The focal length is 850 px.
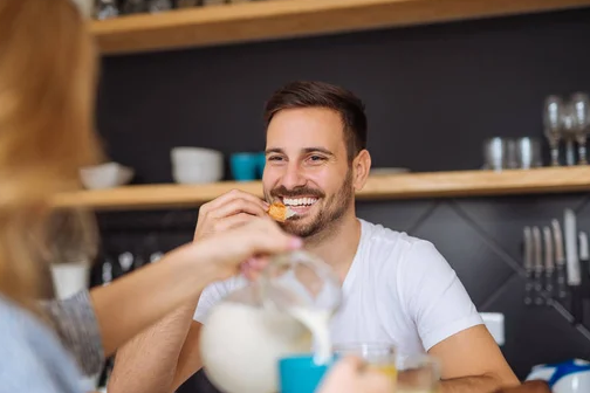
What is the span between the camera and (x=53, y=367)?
2.34 ft

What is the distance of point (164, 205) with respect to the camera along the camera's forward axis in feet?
10.2

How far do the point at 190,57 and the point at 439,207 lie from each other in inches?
43.9

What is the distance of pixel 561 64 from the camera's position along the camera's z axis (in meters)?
2.78

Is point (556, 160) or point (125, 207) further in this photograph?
point (125, 207)

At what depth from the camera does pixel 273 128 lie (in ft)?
7.09

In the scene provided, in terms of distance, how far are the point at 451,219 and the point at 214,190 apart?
2.63 feet

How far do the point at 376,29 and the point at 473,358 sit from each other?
1602 millimetres

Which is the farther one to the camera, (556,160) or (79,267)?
(79,267)

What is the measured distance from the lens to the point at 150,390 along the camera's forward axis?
163 cm

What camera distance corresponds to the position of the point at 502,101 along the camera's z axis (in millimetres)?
2840

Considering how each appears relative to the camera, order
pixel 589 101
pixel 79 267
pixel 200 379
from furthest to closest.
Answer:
1. pixel 79 267
2. pixel 589 101
3. pixel 200 379

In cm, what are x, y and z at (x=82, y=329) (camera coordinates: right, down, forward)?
(-26, 16, 104)

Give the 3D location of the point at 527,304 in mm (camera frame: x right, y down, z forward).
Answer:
(759, 353, 2760)

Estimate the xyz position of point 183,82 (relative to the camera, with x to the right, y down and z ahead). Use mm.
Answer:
(-427, -436, 3240)

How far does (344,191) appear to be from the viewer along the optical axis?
2.15 m

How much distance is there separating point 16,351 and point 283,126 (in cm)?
150

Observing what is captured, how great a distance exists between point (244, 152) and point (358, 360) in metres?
2.38

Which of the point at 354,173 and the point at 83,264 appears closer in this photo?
the point at 354,173

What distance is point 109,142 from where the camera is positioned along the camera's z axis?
333cm

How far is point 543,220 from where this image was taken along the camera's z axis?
2766mm

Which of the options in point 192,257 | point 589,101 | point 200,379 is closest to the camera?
point 192,257

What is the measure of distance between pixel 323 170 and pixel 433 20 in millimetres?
1030
